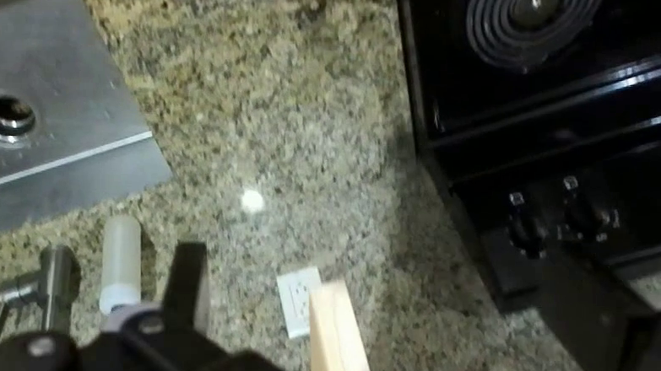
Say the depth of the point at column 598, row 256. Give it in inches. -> 34 in
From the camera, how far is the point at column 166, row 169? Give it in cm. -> 102 cm
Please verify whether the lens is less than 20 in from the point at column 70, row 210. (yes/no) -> No
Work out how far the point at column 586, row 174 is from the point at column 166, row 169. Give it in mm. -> 645 mm
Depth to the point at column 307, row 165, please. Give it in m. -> 1.04 m
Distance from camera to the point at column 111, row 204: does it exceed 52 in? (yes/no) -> No
